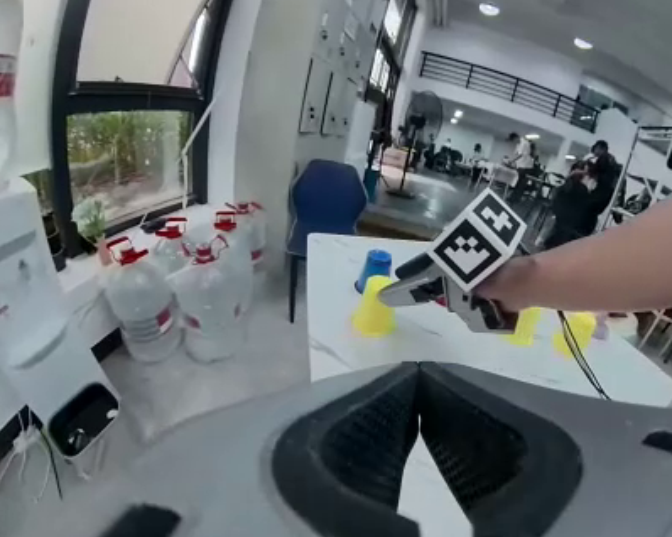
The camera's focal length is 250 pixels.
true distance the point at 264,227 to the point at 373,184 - 73.3 inches
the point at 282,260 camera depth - 69.7 inches
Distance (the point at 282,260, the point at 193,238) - 26.5 inches
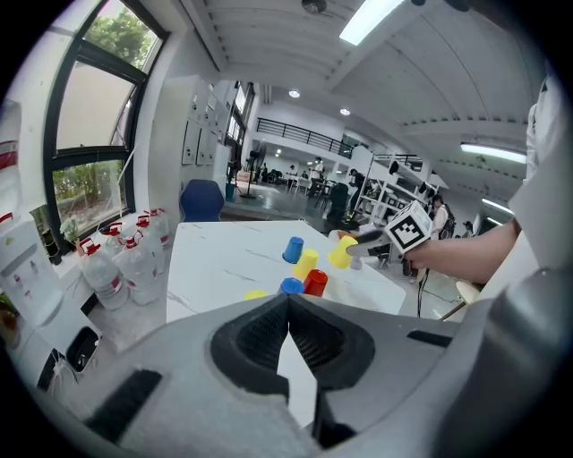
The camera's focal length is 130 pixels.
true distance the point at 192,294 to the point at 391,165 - 116.7 inches
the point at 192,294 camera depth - 9.8 inches
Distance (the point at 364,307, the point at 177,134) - 69.0 inches
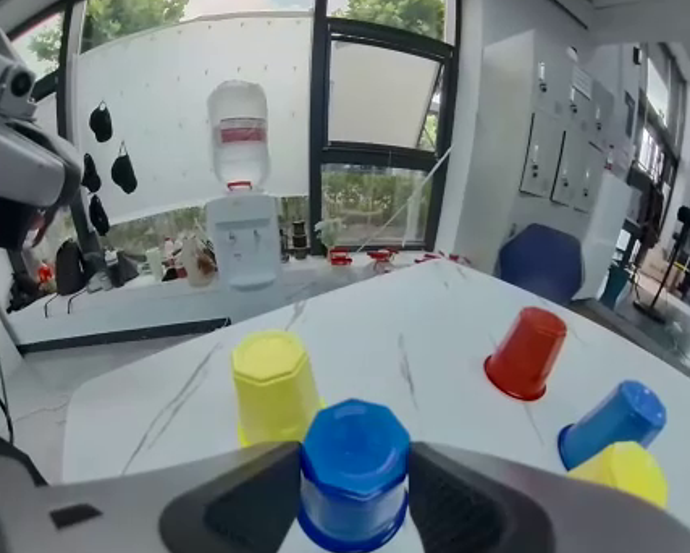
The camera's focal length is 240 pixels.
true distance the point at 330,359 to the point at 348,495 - 6.7 inches
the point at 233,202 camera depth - 39.9 inches
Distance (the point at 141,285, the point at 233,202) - 36.6 inches
